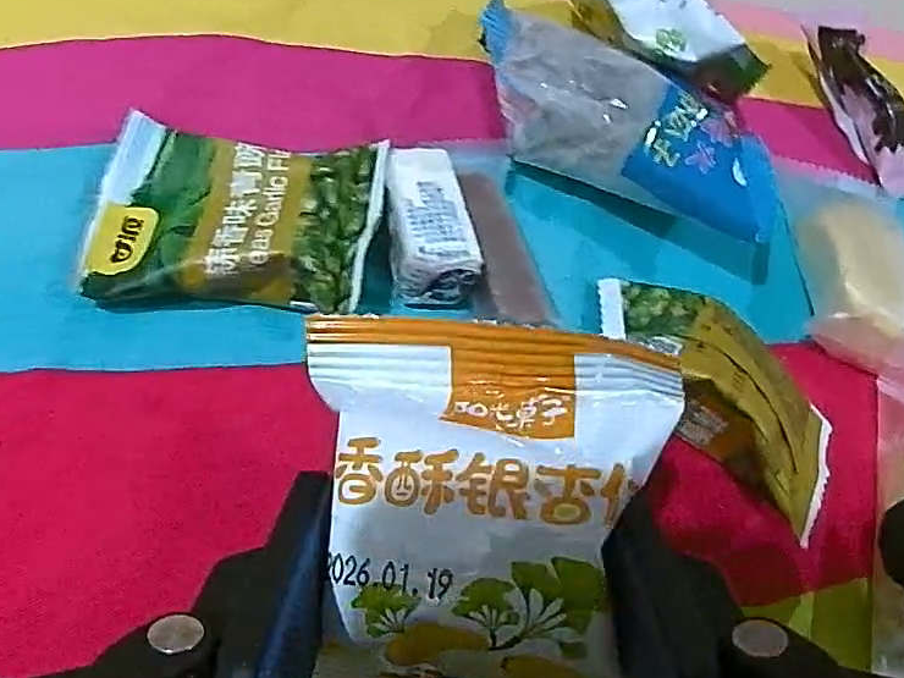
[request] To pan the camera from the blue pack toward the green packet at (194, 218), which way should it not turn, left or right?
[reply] right
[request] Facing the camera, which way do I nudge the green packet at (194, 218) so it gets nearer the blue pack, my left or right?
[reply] left
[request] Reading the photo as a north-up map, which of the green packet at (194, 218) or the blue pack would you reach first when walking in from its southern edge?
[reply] the green packet
